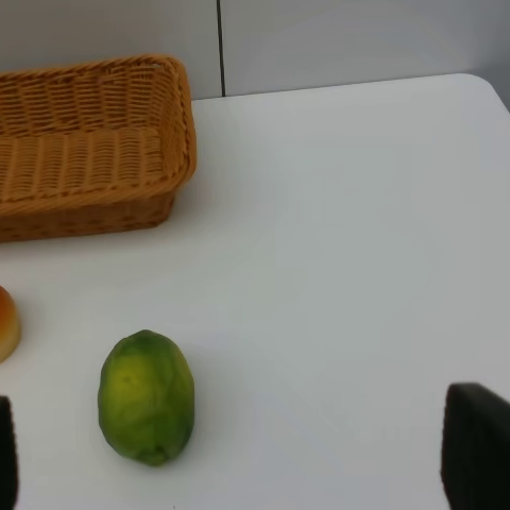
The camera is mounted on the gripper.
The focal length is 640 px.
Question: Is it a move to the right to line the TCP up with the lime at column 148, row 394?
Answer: No.

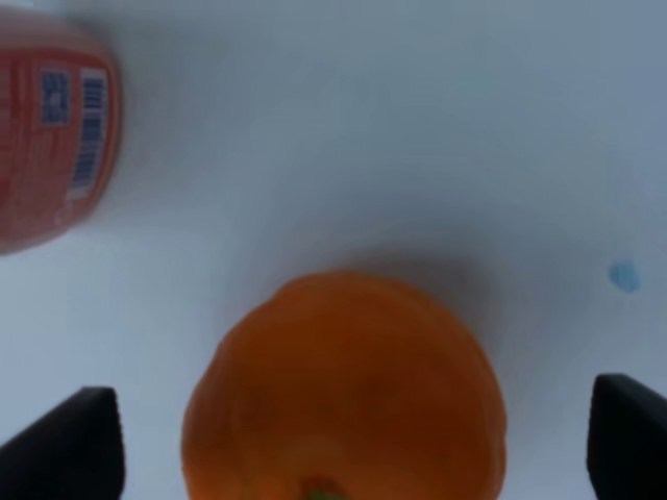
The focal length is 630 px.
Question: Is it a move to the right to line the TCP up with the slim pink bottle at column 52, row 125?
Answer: No.

